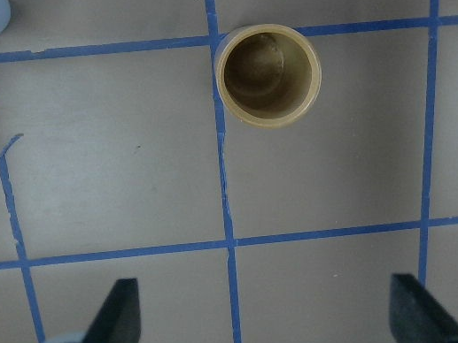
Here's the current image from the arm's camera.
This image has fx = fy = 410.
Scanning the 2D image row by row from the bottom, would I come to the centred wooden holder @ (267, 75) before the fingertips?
no

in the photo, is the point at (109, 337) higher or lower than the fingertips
lower

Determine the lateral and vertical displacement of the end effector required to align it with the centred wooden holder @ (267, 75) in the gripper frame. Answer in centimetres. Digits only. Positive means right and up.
2.6, 9.1

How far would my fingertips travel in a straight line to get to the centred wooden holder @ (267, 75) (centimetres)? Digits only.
30.0

